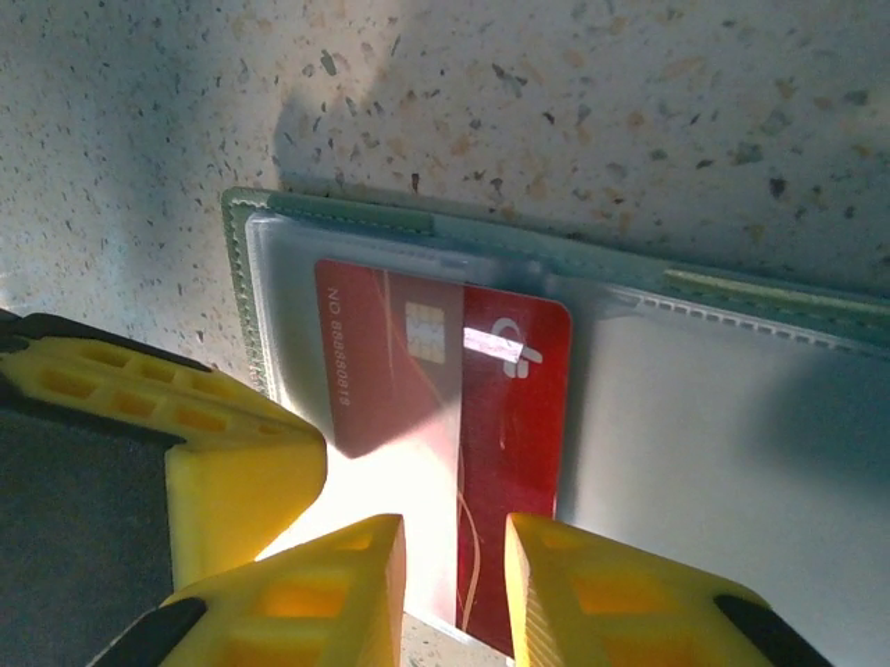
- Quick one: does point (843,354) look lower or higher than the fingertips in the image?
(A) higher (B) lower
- A
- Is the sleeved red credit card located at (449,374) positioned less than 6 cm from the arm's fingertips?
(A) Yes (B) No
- A
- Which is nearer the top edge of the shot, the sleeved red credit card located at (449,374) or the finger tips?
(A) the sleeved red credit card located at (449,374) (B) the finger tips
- A
